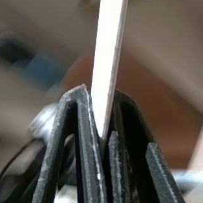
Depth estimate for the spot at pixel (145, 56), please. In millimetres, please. Somewhere near 784mm.
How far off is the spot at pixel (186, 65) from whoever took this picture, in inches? About 32.0in from the camera.
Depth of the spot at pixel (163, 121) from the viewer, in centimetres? Its depth is about 81.3cm.
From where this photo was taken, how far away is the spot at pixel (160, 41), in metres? About 0.795m from the camera.
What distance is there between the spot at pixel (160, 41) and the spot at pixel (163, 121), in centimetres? Looks like 15.2cm.
